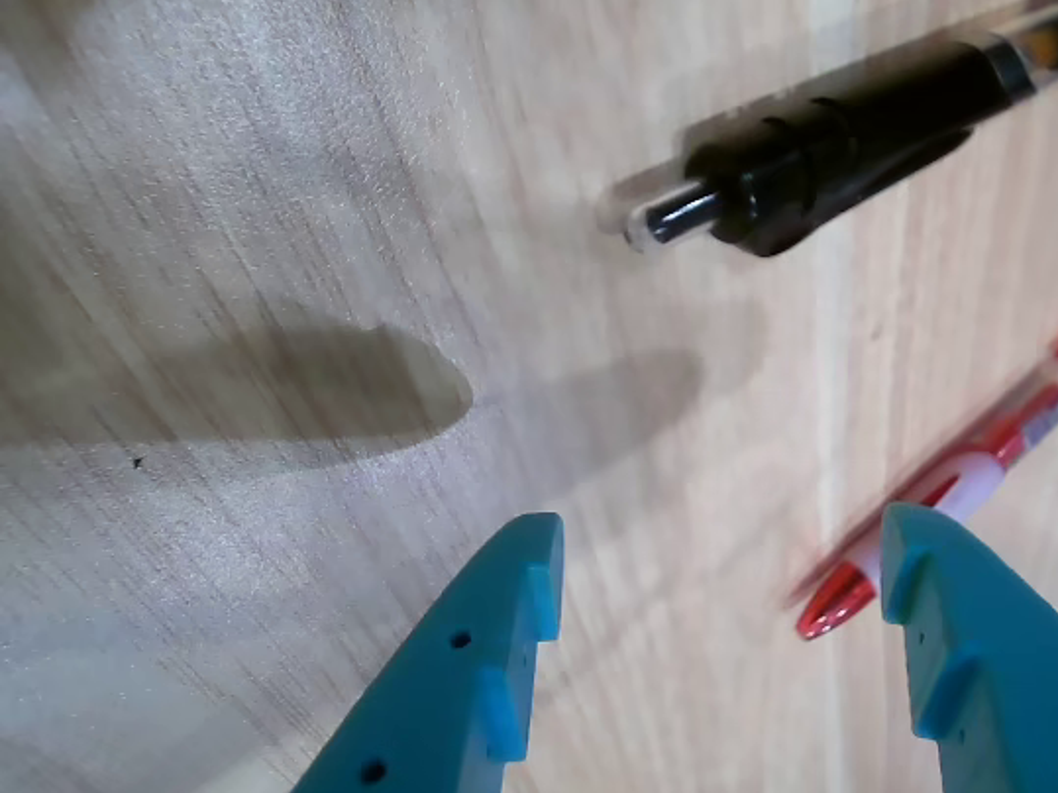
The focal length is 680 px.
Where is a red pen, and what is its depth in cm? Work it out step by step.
Position in the image: (1004, 442)
Edge pixels: (969, 424), (1009, 466)
Apparent size = sqrt((1009 - 969)**2 + (466 - 424)**2) = 58 px
Actual size ~ 1.9 cm
Depth = focal length * actual size / apparent size = 680 * 1.9 / 58 = 22.3 cm
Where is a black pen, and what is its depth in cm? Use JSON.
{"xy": [884, 110], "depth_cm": 12.8}
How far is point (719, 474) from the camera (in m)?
0.17
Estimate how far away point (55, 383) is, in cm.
9.3
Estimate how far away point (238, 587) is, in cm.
12.0
